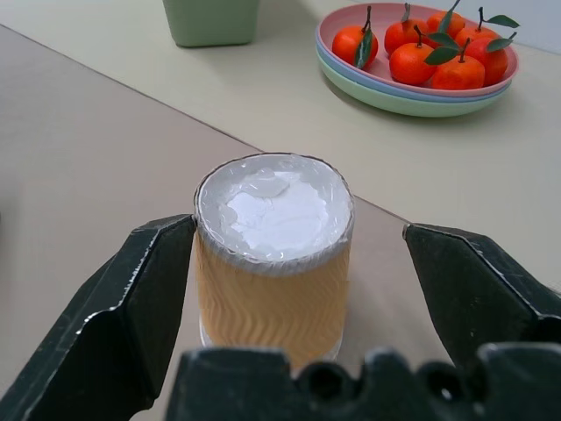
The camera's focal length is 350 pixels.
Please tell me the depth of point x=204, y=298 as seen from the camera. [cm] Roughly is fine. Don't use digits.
twelve centimetres

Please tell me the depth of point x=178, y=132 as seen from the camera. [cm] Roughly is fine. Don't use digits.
thirty centimetres

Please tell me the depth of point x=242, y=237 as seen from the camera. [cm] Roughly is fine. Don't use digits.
ten centimetres

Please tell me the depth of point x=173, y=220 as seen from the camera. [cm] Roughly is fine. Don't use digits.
nine centimetres

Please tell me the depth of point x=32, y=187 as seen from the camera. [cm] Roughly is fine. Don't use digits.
twenty-four centimetres

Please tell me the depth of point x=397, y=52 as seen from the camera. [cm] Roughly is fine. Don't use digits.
thirty-two centimetres

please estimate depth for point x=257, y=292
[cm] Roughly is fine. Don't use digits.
ten centimetres

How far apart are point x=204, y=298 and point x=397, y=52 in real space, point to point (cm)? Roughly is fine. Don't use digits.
thirty centimetres

